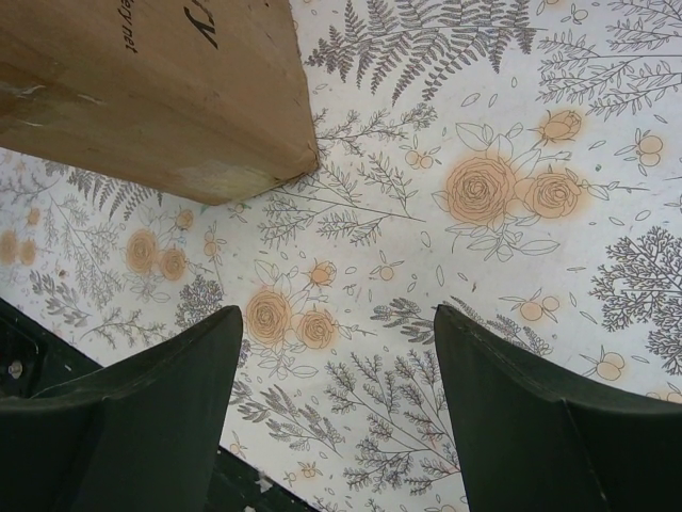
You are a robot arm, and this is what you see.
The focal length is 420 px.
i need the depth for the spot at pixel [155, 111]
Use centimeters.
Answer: Approximately 19.2 centimeters.
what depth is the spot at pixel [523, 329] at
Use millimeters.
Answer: Estimated at 238 millimeters.
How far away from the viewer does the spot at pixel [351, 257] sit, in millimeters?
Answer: The camera is 286 millimeters from the spot at pixel [351, 257].
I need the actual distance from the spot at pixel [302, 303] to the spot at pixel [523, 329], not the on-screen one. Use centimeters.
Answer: 14.6 centimeters or so.
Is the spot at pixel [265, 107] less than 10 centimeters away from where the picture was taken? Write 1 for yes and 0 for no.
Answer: 0
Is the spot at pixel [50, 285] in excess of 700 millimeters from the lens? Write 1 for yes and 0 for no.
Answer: 0
